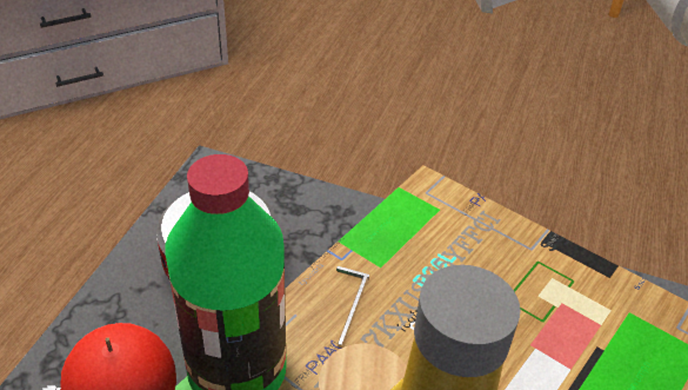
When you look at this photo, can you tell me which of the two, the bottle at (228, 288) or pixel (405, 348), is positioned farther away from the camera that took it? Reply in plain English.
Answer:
Of the bottle at (228, 288) and pixel (405, 348), the one sitting further away is pixel (405, 348).
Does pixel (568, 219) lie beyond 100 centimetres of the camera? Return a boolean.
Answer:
True
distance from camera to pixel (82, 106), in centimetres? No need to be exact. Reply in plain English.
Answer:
In this image, the depth of pixel (82, 106) is roughly 175 centimetres.
